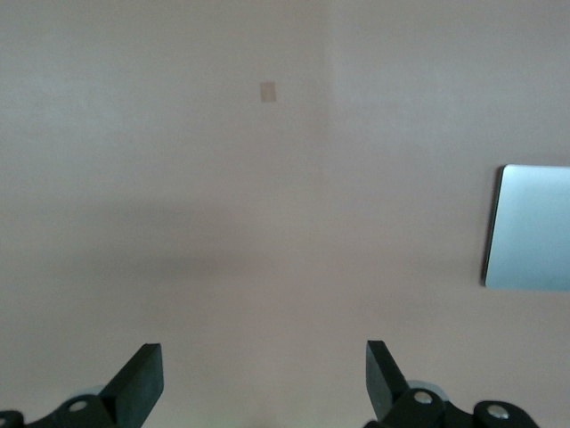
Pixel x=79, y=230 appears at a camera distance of 23 inches.
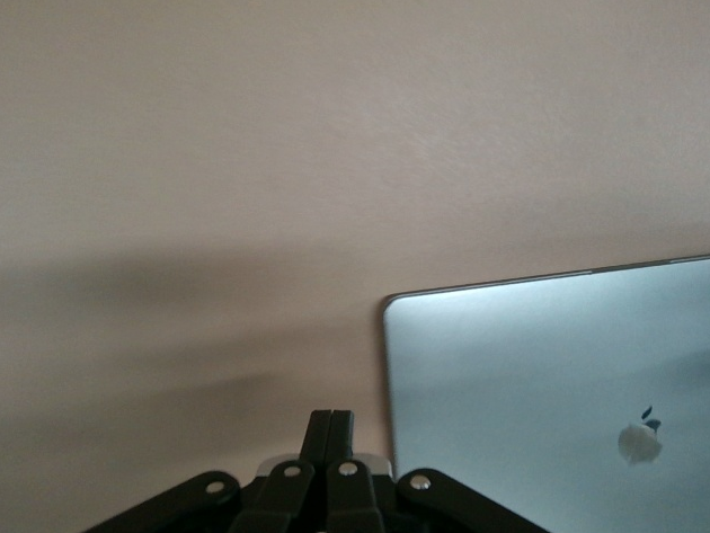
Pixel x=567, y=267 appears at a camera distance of 10 inches.
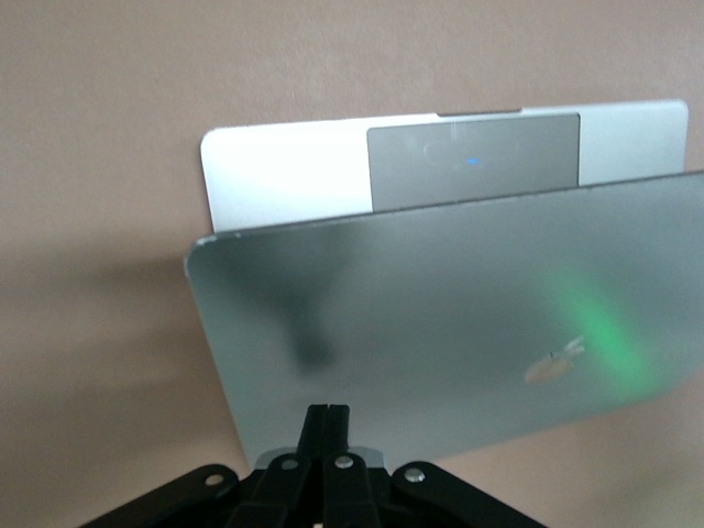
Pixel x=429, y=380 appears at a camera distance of 10 inches.
